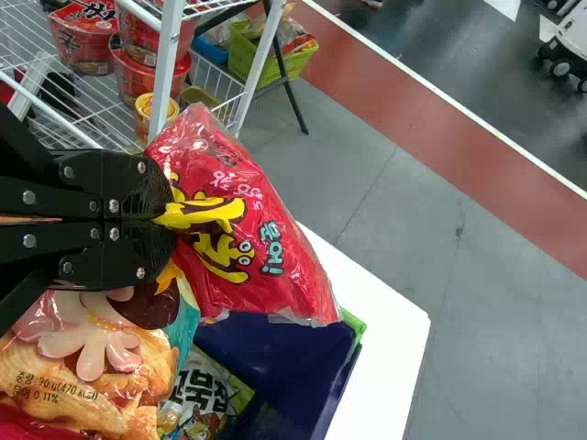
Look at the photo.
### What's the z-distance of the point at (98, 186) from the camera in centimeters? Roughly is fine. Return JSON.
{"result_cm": 15}

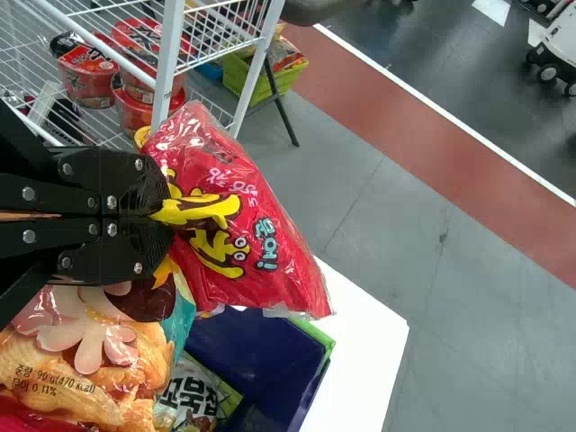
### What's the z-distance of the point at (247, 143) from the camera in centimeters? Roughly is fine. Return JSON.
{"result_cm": 171}

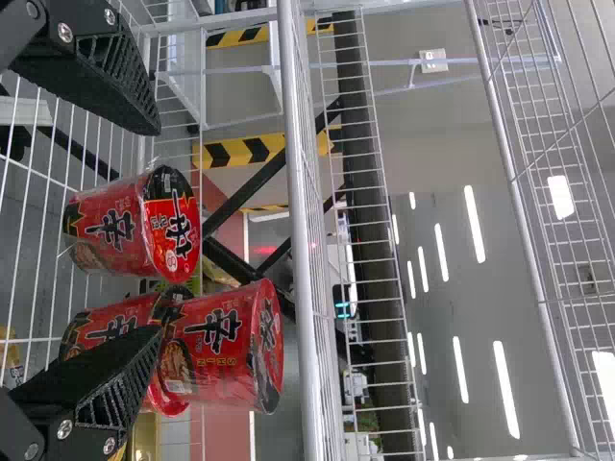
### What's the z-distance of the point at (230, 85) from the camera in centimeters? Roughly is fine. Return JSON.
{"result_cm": 186}

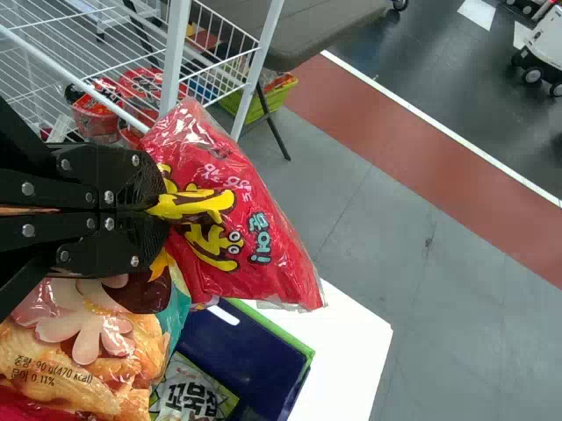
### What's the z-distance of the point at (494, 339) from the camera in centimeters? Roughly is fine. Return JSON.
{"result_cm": 150}

